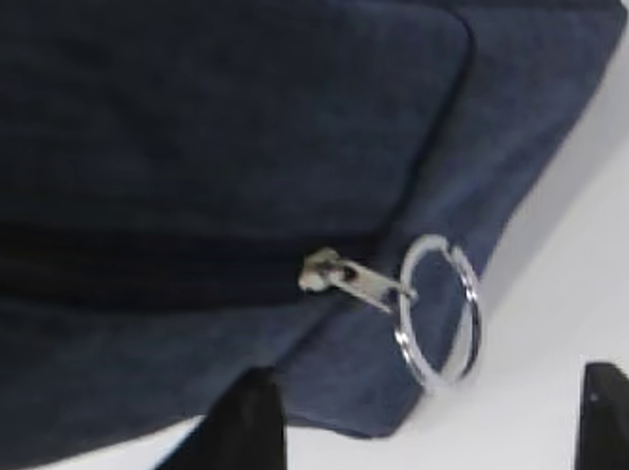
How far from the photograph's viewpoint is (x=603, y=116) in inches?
9.53

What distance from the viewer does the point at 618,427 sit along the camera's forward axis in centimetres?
9.5

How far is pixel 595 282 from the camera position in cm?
23.7

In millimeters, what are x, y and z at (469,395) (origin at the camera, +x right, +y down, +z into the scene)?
(42, 44, 250)

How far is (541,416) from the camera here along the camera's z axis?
23.9 cm

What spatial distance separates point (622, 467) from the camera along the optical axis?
0.09 meters

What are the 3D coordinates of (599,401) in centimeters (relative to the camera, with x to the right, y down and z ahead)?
(3.2, 1.9, 10.1)

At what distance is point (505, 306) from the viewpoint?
24.8cm

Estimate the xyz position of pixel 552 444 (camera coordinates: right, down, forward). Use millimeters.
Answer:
(62, 55, 237)

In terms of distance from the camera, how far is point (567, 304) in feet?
0.79

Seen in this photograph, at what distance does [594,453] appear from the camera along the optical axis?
0.326ft

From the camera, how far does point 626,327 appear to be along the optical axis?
232mm
